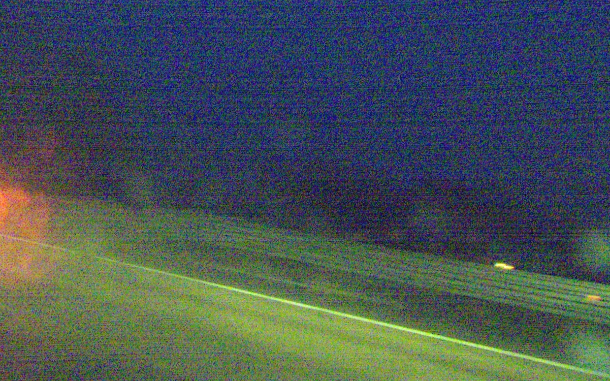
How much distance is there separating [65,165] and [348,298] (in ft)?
104

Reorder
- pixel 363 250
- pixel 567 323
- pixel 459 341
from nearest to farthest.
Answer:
pixel 459 341 → pixel 567 323 → pixel 363 250

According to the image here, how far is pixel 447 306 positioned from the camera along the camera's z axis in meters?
11.8

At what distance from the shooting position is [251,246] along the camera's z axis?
552 inches

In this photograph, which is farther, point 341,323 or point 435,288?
point 435,288

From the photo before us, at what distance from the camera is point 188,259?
14614 mm

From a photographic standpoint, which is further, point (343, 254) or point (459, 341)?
point (343, 254)

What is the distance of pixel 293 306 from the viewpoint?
960 centimetres

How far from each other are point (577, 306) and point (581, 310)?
4.5 inches

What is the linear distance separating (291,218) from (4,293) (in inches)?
507

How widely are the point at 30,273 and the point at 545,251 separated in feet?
34.8

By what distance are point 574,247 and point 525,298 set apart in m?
3.87

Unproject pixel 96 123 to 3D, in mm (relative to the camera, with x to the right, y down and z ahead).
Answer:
(-15370, -4745, 36219)

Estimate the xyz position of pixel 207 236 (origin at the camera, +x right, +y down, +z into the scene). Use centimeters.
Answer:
(-292, 132, 1469)

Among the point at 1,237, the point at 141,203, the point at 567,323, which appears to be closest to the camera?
the point at 1,237

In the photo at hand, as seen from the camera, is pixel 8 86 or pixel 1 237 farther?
pixel 8 86

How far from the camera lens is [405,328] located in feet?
28.5

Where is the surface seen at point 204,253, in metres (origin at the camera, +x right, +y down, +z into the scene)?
(-2.99, 1.80, 14.68)

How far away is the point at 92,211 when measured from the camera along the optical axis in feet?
56.1

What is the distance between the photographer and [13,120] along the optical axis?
36351 millimetres

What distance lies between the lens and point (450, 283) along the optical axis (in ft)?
37.7

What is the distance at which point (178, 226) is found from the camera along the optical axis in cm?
1520

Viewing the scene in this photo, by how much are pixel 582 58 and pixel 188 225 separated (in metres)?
14.6
